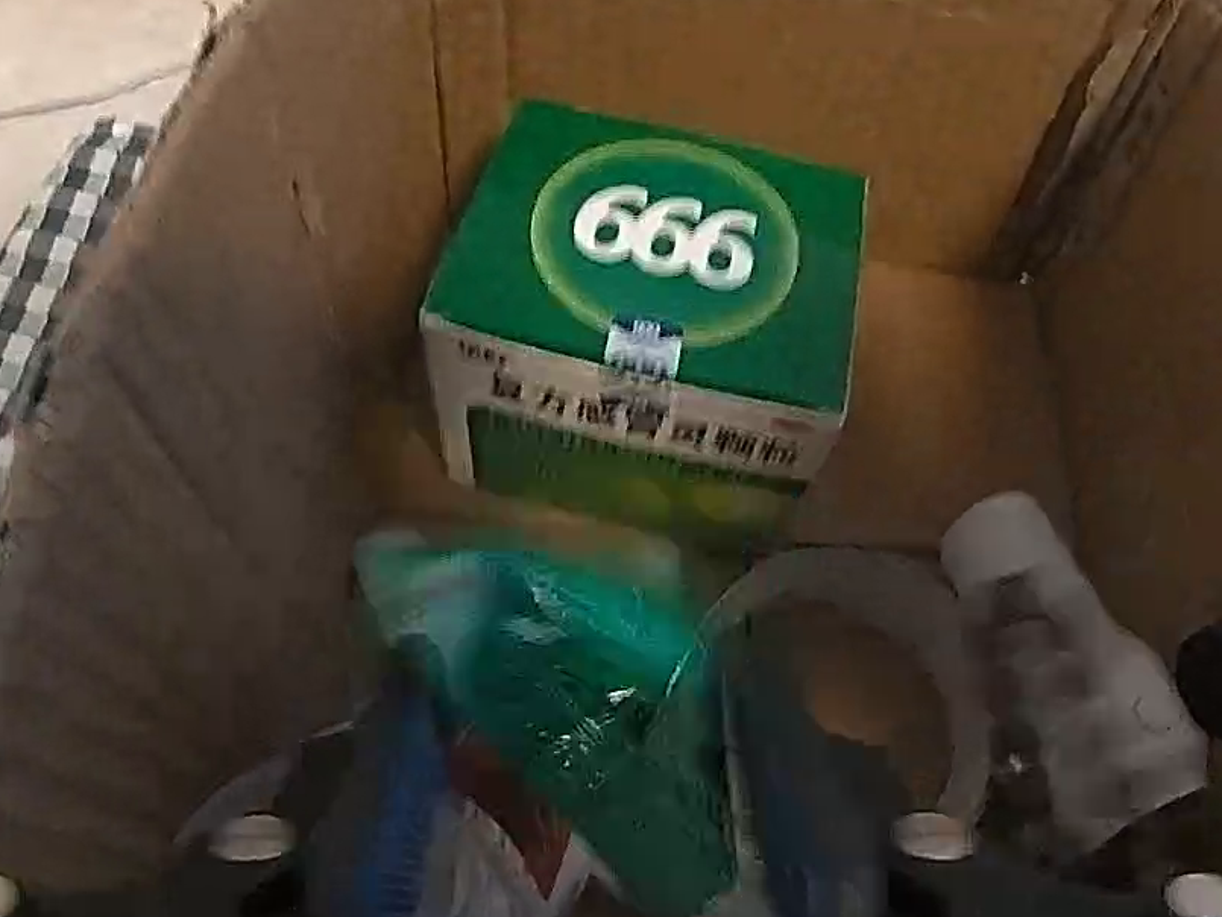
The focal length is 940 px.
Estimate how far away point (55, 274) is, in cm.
28.6
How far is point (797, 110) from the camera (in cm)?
24.4
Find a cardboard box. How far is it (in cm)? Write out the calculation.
Pixel: (641, 299)
Edge pixels: (434, 277), (849, 370)
Span in pixels = √((849 - 434)² + (370 - 277)²) = 425 px
True span ≈ 9.0 cm
Distance from the camera = focal length × true span / span in pixels = 940 × 9.0 / 425 = 19.9 cm
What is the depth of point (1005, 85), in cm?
22.9
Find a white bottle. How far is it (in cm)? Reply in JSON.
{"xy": [1105, 717], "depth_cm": 17.9}
